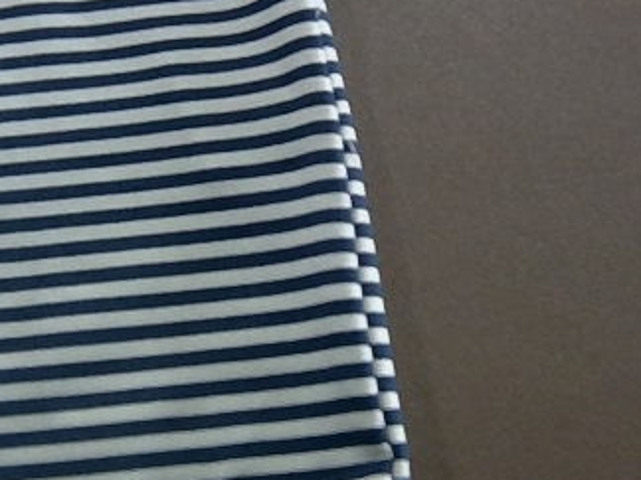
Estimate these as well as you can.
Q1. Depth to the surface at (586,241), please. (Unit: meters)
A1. 0.195 m

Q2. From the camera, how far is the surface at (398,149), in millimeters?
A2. 201 mm

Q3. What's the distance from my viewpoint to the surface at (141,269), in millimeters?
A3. 191 mm

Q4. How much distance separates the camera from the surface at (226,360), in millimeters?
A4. 185 mm

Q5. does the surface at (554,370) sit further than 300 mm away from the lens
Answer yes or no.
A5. No

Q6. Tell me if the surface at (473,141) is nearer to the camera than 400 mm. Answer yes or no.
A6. Yes

